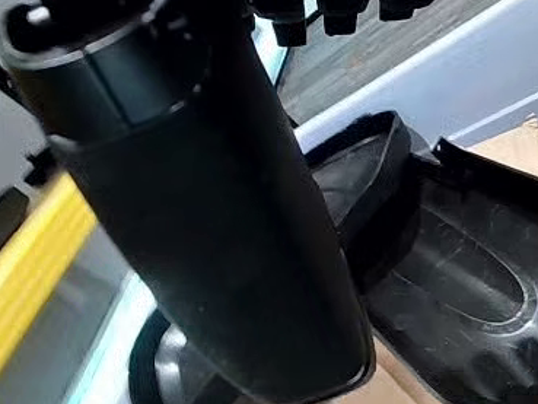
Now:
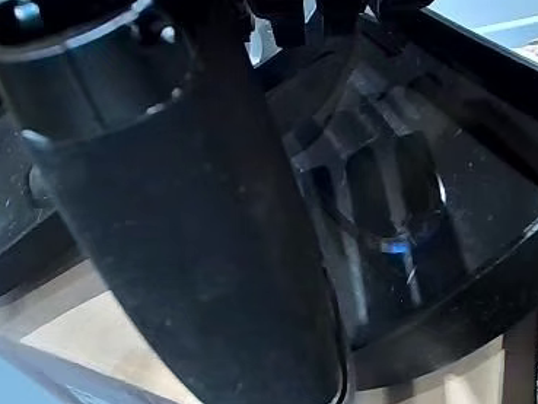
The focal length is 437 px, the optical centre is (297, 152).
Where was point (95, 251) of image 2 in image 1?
on the gripper
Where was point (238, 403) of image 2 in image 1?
on the gripper
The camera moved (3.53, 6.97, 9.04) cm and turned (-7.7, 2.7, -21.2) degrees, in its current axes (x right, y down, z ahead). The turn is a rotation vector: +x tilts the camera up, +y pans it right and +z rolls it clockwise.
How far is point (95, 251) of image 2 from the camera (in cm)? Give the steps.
In image 1: it moves with the camera, so can't triangulate
Estimated depth ≈ 6.2 cm
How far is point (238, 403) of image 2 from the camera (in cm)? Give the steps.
In image 1: it moves with the camera, so can't triangulate
Estimated depth ≈ 8.2 cm
